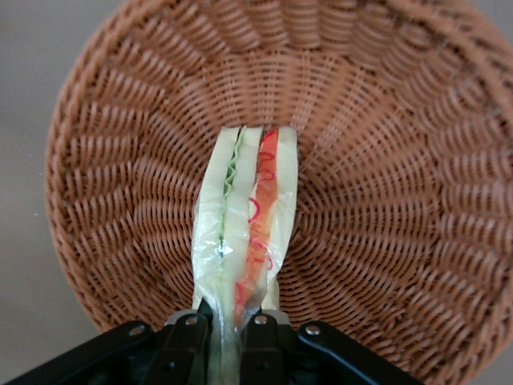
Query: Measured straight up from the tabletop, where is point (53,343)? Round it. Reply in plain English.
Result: Point (53,343) is 0 inches above the tabletop.
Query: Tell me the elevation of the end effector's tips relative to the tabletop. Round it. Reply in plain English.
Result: The tool tip's height over the tabletop is 3 inches.
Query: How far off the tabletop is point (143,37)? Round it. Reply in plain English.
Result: Relative to the tabletop, the height of point (143,37) is 2 inches.
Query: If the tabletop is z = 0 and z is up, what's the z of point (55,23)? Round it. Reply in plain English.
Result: Relative to the tabletop, the height of point (55,23) is 0 inches.
